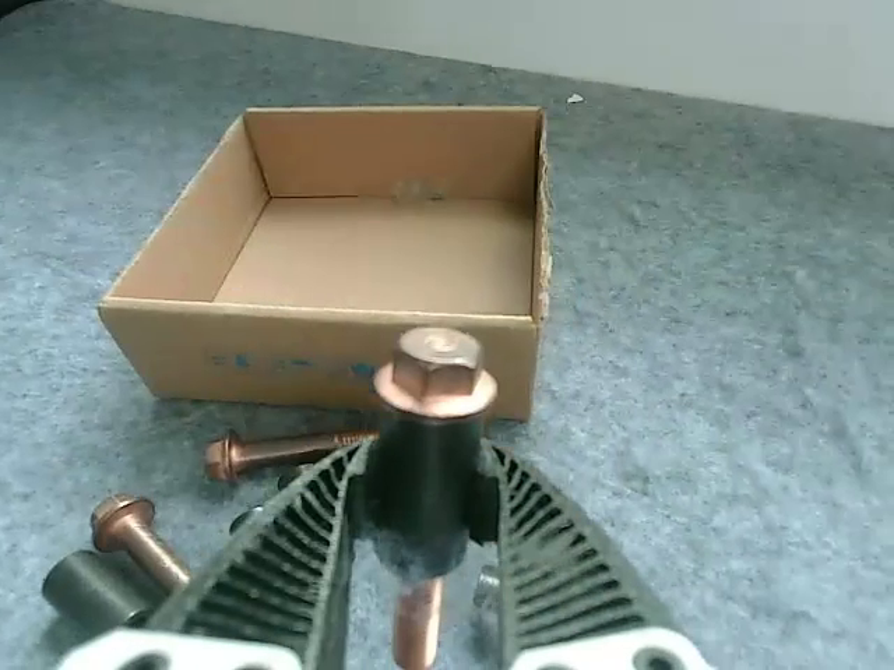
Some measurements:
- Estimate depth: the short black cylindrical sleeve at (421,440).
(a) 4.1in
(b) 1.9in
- (a)
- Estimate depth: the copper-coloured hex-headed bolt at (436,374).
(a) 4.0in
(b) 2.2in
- (a)
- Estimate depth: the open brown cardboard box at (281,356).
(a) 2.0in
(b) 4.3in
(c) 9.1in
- (c)
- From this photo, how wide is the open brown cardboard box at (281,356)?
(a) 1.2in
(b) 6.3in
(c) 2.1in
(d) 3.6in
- (b)
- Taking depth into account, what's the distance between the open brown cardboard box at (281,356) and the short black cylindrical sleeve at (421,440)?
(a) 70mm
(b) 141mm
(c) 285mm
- (b)
